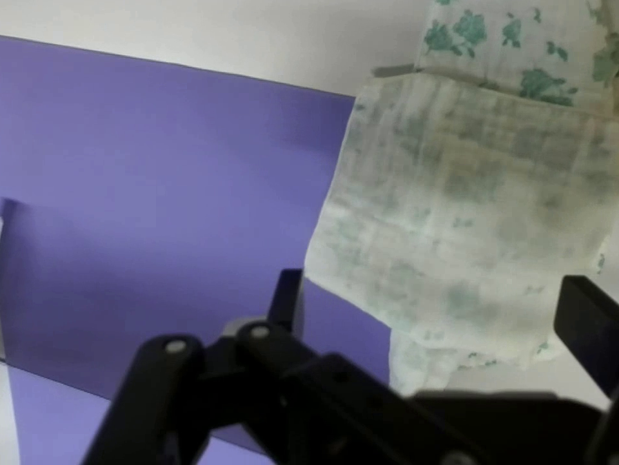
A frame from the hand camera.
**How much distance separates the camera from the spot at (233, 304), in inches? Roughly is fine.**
Looks like 10 inches.

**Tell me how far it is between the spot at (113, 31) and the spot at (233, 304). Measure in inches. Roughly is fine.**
Just about 6 inches.

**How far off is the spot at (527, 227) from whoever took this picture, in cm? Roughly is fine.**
Somewhere near 20 centimetres.

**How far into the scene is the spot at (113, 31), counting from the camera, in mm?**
Its depth is about 213 millimetres.

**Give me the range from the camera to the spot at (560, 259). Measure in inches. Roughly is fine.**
About 8 inches.

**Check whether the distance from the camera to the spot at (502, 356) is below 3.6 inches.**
No.

